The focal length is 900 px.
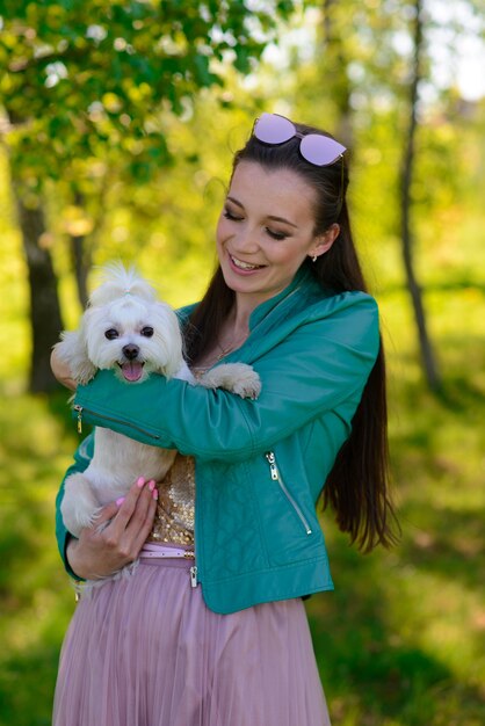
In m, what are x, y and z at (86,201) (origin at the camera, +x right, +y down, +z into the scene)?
(-1.60, -1.66, 9.21)

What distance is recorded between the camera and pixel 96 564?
2.48 m

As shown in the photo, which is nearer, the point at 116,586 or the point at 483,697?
the point at 116,586

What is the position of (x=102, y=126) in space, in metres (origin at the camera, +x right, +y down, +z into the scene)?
(-0.92, -1.55, 5.88)

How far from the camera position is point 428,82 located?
9844mm

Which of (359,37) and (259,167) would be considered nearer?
(259,167)

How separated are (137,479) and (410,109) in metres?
8.28

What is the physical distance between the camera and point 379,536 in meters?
2.81

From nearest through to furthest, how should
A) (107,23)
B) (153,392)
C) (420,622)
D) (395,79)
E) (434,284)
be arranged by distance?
(153,392) < (107,23) < (420,622) < (395,79) < (434,284)

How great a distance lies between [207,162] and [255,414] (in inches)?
375

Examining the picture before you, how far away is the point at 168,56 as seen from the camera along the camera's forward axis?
4273 millimetres

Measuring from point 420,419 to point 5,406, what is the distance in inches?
182

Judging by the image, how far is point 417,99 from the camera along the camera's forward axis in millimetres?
9711

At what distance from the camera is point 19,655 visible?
5172 millimetres

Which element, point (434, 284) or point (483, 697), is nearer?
point (483, 697)

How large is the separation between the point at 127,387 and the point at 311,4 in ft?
10.7

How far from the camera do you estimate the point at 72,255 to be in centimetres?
1019

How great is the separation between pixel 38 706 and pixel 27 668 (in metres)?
0.40

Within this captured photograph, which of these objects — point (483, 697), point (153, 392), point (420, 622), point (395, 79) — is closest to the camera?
point (153, 392)

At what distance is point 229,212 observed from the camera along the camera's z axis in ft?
8.17

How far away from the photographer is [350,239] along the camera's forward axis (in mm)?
2664

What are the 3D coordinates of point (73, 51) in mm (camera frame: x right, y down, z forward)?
(-825, -1523, 4383)

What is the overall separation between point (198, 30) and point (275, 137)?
1.95m
